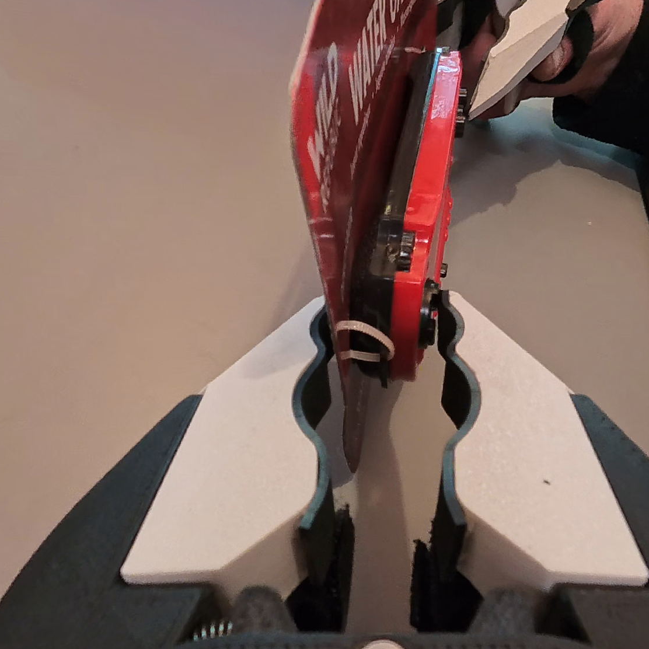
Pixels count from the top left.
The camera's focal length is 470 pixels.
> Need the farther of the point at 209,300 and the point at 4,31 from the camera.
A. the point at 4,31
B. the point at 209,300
A
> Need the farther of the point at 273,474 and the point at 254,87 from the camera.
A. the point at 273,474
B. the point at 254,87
B
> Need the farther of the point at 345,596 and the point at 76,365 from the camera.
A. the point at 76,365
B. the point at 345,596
A
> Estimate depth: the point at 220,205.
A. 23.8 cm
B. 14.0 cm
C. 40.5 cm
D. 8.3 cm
A
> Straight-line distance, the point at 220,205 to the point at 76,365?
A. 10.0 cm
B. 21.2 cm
A
